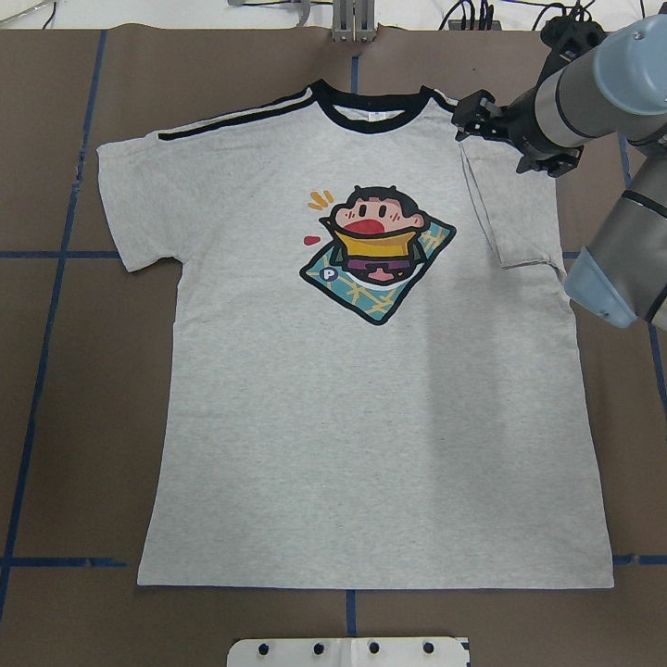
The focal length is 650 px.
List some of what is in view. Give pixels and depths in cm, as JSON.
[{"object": "white mounting plate", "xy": [407, 651], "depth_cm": 71.1}]
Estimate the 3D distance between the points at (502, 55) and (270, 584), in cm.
84.7
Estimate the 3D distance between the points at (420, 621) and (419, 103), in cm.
71.8
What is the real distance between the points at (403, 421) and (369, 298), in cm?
17.2
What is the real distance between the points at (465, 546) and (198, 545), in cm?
31.3
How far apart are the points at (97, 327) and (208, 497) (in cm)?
27.5
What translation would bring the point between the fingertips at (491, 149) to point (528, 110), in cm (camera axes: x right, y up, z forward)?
0.7, -0.7, -16.3
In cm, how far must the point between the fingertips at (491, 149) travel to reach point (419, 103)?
20.9
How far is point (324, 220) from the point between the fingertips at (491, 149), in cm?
24.6
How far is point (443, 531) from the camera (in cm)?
76.8
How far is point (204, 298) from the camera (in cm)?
86.8
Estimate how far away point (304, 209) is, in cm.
92.3
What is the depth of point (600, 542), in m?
0.76
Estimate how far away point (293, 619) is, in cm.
73.4
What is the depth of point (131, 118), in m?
0.97
